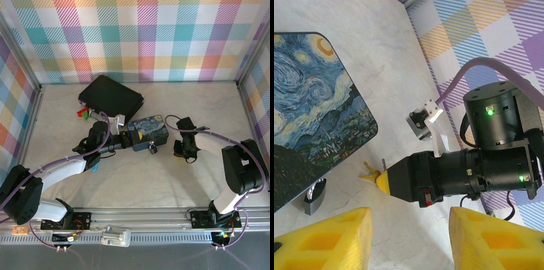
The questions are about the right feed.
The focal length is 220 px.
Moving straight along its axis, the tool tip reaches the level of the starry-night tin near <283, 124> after 8.9 cm.
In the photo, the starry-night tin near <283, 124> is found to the left of the gripper.
